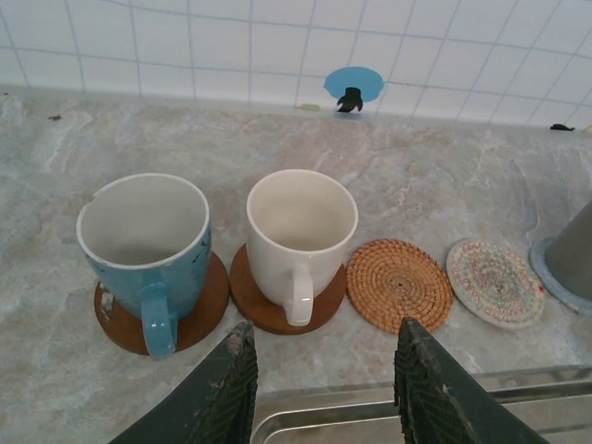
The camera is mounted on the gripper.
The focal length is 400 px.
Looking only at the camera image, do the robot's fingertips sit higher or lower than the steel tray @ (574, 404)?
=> Higher.
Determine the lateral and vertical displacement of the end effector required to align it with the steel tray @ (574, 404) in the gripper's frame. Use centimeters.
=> Right by 21.7 cm / down by 23.6 cm.
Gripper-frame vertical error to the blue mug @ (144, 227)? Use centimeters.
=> Down by 8.3 cm.
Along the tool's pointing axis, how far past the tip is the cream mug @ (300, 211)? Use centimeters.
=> 22.6 cm.
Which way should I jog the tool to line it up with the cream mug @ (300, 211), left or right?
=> Left.
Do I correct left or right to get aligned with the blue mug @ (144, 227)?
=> Left.
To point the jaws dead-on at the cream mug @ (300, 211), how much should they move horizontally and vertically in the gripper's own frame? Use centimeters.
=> Left by 2.0 cm / down by 8.7 cm.
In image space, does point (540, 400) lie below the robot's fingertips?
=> Yes.
